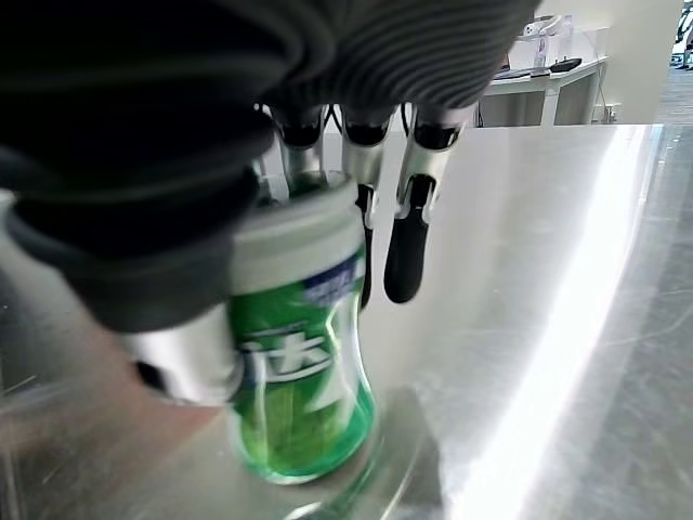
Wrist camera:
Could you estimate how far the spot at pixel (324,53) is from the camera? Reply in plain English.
Depth: 59 millimeters.
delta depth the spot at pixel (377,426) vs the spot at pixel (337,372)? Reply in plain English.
That's about 36 millimeters.
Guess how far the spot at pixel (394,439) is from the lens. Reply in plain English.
Maybe 138 millimeters.
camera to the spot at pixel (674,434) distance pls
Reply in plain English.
Somewhere near 119 millimeters.
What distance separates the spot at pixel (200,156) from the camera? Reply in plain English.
I'd say 52 millimeters.
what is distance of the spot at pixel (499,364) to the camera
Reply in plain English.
161 millimeters or so.
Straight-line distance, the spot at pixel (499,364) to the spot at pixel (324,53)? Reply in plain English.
Close to 152 millimeters.
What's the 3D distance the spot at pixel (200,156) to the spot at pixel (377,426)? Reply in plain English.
That's roughly 126 millimeters.
